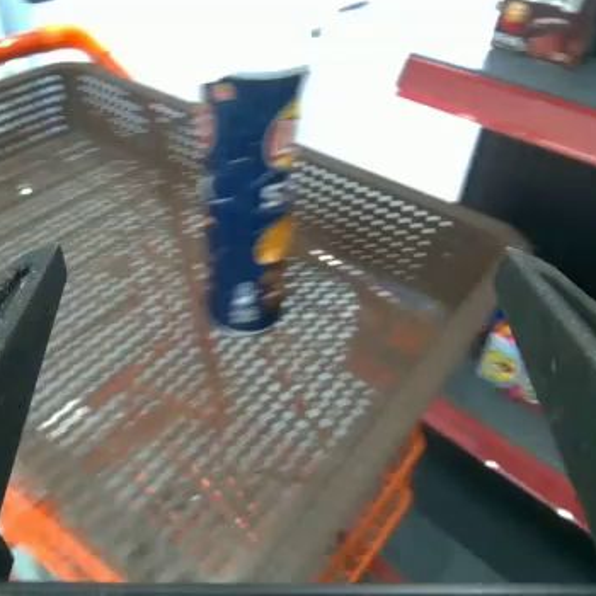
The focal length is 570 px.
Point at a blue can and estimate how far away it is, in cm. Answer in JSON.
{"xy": [246, 118], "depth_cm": 29.9}
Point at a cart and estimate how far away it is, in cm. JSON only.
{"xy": [220, 452], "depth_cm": 37.2}
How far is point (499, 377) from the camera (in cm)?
73.8
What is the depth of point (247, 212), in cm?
33.8
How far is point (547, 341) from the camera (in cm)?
10.8
